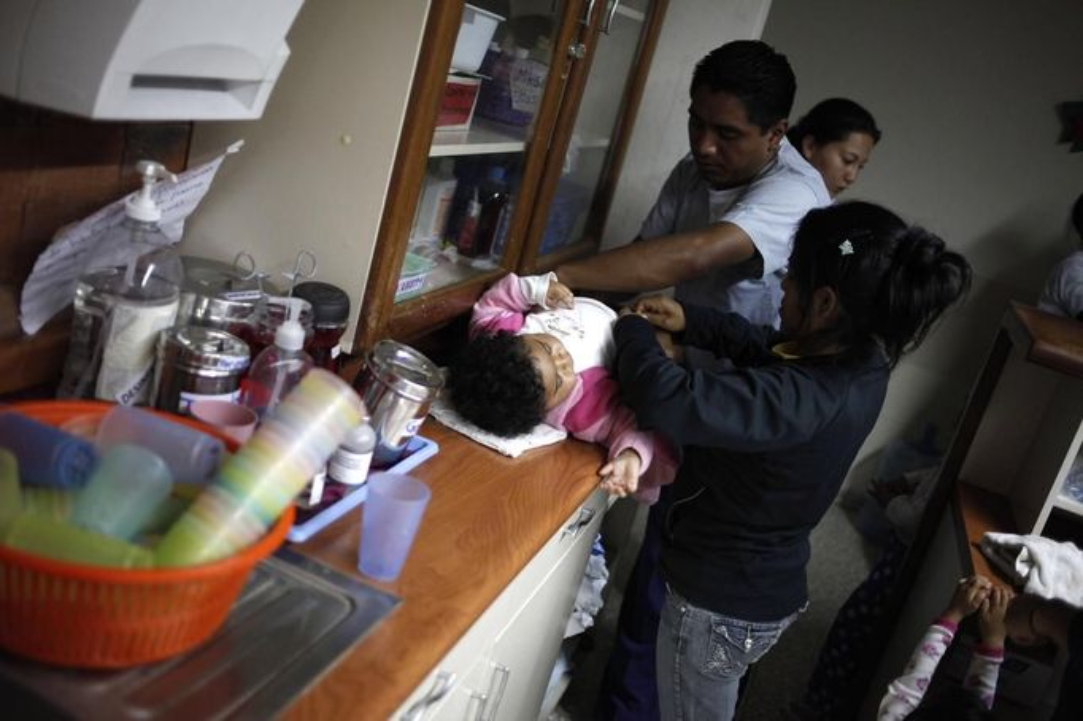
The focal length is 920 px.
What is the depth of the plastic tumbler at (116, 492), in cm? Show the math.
Edge pixels: (148, 449), (98, 533)
Actual size ~ 8.8 cm
Size in the image = sqrt((148 - 98)**2 + (533 - 449)**2) = 98 px
Depth = focal length * actual size / size in the image = 920 * 8.8 / 98 = 82.6 cm
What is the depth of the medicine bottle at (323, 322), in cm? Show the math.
Edge pixels: (312, 280), (335, 368)
Actual size ~ 13.3 cm
Size in the image = sqrt((335 - 312)**2 + (368 - 280)**2) = 91 px
Depth = focal length * actual size / size in the image = 920 * 13.3 / 91 = 134.5 cm
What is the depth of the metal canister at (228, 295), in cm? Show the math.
Edge pixels: (182, 289), (265, 306)
Actual size ~ 11.8 cm
Size in the image = sqrt((265 - 182)**2 + (306 - 289)**2) = 85 px
Depth = focal length * actual size / size in the image = 920 * 11.8 / 85 = 127.7 cm
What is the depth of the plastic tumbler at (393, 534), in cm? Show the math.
Edge pixels: (404, 473), (369, 579)
Actual size ~ 13.0 cm
Size in the image = sqrt((404 - 369)**2 + (579 - 473)**2) = 112 px
Depth = focal length * actual size / size in the image = 920 * 13.0 / 112 = 106.8 cm
